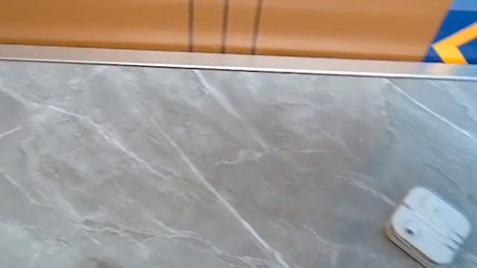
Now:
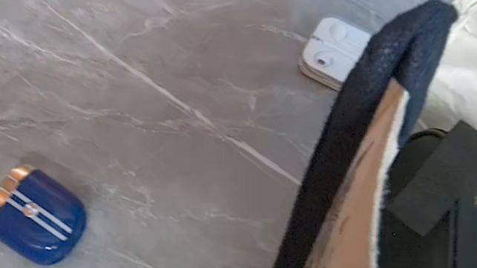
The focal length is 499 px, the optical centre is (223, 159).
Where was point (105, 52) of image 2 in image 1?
[197, 174]
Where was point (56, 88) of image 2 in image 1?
[145, 199]
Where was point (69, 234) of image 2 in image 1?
out of view
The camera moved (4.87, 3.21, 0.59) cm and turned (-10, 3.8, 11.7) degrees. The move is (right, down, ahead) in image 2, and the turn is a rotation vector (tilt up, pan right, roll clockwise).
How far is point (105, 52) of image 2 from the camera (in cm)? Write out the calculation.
In image 1: (197, 174)
Lens distortion: small, but non-square pixels can throw off triangulation
Estimated depth ≈ 46.2 cm
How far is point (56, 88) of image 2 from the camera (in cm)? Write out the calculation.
In image 1: (145, 199)
Lens distortion: small
Corrected for the turn = (145, 199) rotated by (10, -3.8, -11.7) degrees = (112, 131)
Parallax in x = 112 − 56 = 56 px
Pixels from centre = 112 − 223 = -111 px
Depth = (focal length × move right − pixels from centre × move ahead) ÷ parallax = (499 × 4.87 − (-111) × 0.59) ÷ 56 = (2430.13 − (-65.49)) ÷ 56 = 2495.62 ÷ 56 = 44.6 cm
